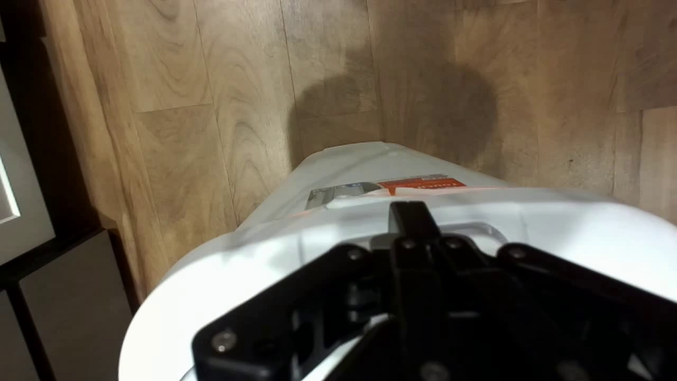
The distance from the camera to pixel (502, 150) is 75.3 cm.
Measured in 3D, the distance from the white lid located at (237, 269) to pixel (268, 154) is 59.2 cm.
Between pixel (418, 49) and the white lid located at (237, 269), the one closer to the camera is the white lid located at (237, 269).
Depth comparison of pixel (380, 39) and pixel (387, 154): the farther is pixel (380, 39).
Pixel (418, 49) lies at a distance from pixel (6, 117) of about 66.8 cm.
